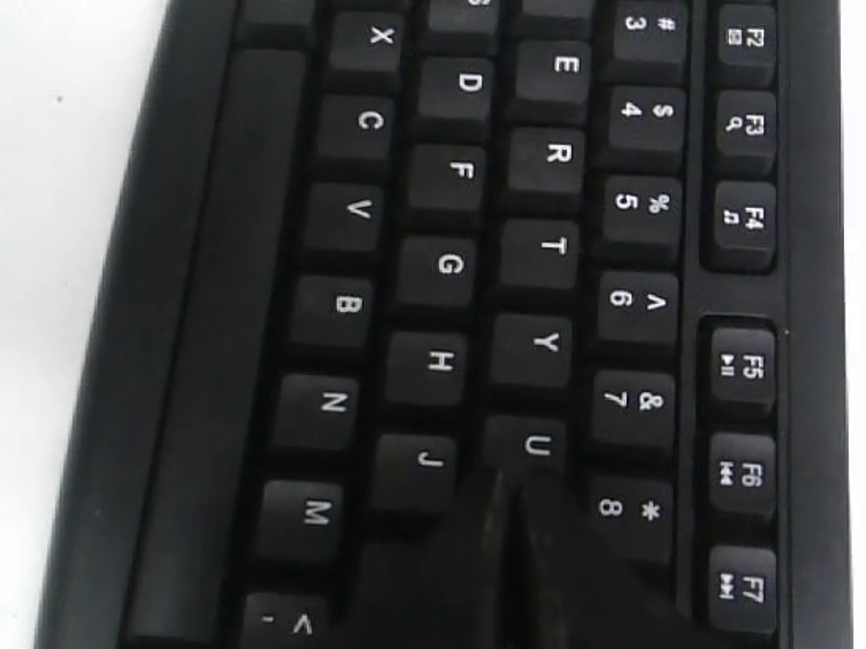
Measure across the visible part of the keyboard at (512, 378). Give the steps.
Physical span ≈ 14.2 cm
Opposite edges: (85, 378), (843, 378)
Span in the image = 843 - 85 = 758 px
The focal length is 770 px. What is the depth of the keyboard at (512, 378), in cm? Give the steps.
Distance = focal length * physical span / span in the image = 770 * 14.2 / 758 = 14.4 cm
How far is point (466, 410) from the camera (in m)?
0.141
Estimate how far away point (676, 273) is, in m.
0.147
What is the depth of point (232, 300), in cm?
14.8
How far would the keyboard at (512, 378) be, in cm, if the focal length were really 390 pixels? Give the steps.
Distance = focal length * physical span / span in the image = 390 * 14.2 / 758 = 7.3 cm
